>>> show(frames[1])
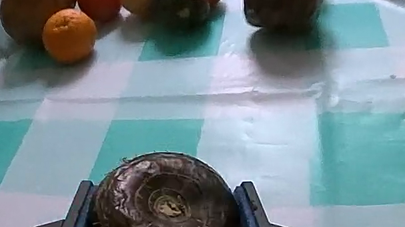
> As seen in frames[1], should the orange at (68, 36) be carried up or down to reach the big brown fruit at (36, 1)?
up
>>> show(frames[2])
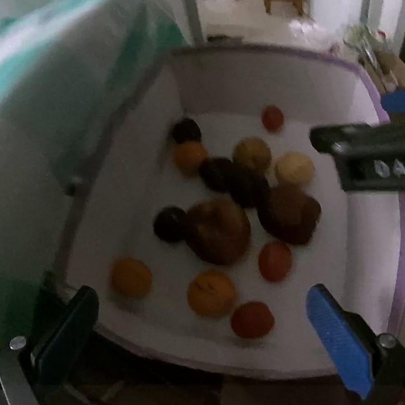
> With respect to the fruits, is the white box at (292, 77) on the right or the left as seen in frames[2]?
right
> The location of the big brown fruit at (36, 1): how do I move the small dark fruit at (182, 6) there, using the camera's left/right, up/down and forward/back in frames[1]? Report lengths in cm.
11.1 left; 1.0 up; 1.9 forward
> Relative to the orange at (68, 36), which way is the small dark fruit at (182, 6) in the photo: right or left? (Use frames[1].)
right
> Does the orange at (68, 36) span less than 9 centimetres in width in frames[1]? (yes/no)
yes
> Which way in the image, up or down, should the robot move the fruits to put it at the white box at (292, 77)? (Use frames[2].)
up
